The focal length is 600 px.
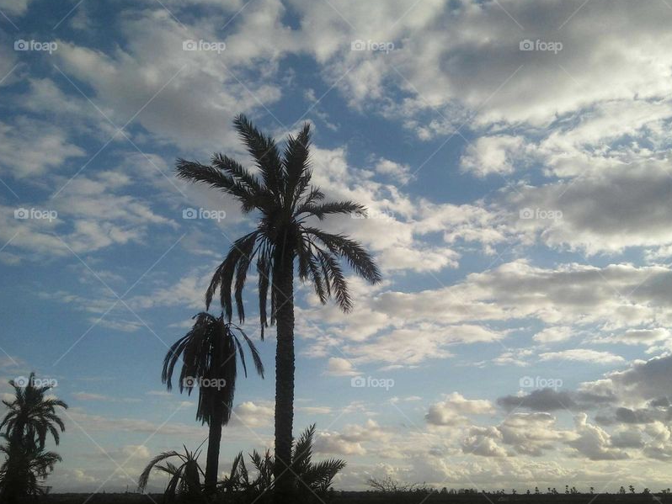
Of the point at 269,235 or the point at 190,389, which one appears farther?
the point at 190,389

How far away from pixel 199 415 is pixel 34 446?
15540 mm

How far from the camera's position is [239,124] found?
19.8m

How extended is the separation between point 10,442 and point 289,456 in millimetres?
22241

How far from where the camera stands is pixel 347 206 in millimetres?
20744

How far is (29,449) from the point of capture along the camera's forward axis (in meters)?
30.0

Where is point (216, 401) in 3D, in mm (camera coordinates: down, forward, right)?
(5912, 23575, -4725)

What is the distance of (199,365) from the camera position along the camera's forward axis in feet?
79.0

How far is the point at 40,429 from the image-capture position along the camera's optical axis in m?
35.2

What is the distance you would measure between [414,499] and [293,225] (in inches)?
384

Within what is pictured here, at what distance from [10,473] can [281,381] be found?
49.9 feet

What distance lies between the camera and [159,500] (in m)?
18.2

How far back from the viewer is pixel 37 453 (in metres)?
28.9

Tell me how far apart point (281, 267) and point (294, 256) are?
0.68 meters

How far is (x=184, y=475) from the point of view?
1753 cm

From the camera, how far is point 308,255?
2000cm

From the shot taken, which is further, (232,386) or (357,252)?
(232,386)

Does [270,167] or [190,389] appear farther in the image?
[190,389]

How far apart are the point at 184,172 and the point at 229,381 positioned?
8933mm

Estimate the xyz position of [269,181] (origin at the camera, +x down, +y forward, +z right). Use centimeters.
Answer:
(-233, 1980, -217)

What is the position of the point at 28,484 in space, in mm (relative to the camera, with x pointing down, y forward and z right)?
(10009, 25929, -13239)
